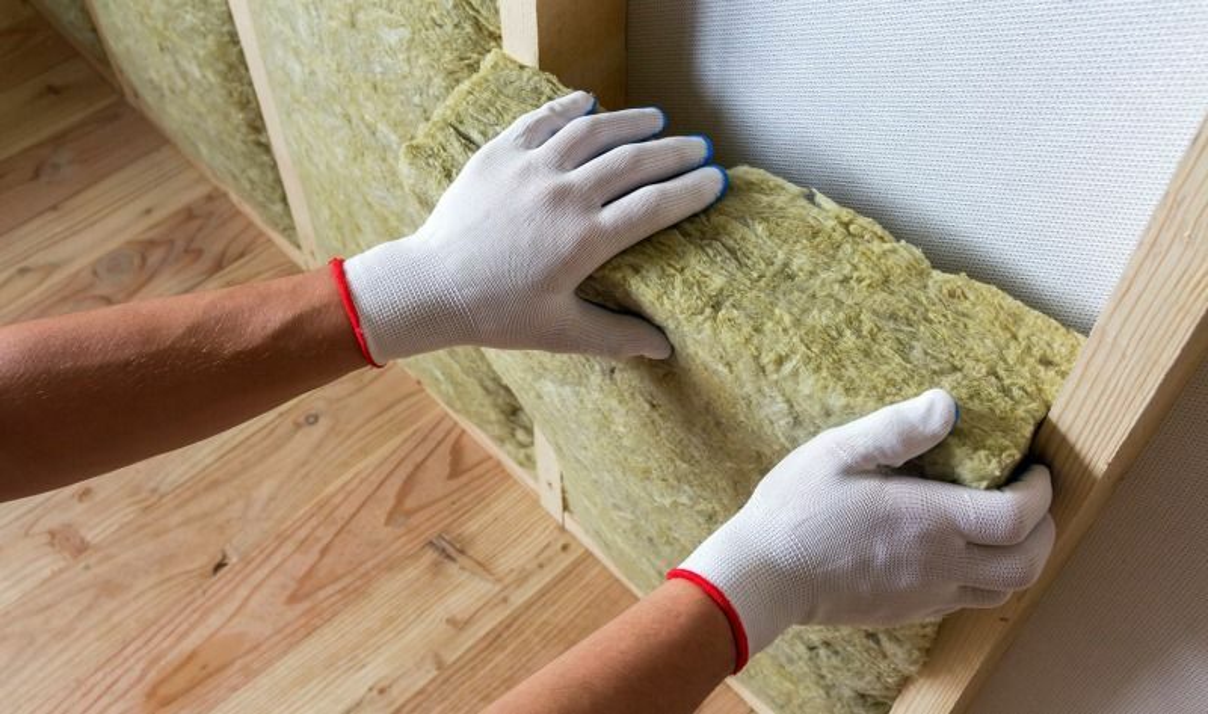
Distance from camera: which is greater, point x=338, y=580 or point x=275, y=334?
point x=338, y=580
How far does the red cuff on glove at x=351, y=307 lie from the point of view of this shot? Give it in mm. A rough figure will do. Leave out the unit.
804
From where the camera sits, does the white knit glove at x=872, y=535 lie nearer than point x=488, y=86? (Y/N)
Y.
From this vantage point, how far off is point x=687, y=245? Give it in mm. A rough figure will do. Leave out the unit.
786
